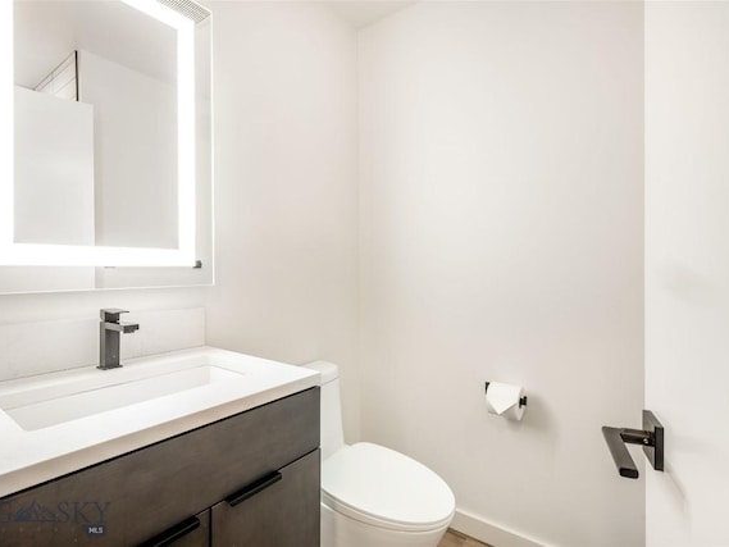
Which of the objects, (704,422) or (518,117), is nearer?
(704,422)

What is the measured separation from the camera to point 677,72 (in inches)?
25.9

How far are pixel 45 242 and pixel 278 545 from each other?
1.03 metres

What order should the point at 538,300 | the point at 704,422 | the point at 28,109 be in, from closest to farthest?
the point at 704,422
the point at 28,109
the point at 538,300

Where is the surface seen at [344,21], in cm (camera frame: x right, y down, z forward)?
(-11, -133, 206)

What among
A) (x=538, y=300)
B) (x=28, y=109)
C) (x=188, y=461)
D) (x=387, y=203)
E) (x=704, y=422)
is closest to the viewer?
(x=704, y=422)

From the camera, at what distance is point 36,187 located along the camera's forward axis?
3.51 feet

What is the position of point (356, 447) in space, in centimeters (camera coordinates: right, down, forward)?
(-3, 73, 165)

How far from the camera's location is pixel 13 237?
104cm

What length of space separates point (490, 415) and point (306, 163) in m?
1.42

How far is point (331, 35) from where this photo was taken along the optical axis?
199 cm

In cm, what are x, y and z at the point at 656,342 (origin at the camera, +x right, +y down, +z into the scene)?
(53, 13, 71)

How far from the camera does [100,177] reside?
1207mm

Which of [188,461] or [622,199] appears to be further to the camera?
[622,199]

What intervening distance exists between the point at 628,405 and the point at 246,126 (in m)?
1.79

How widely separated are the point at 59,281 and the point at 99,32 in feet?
2.55

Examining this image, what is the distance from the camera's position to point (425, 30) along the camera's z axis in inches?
74.6

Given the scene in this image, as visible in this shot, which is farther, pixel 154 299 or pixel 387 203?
pixel 387 203

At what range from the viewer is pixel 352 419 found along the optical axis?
2.12 meters

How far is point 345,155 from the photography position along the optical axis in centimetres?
208

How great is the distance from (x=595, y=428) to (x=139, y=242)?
69.9 inches

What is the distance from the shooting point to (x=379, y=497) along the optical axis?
130 cm

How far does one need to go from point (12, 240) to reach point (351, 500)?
124cm
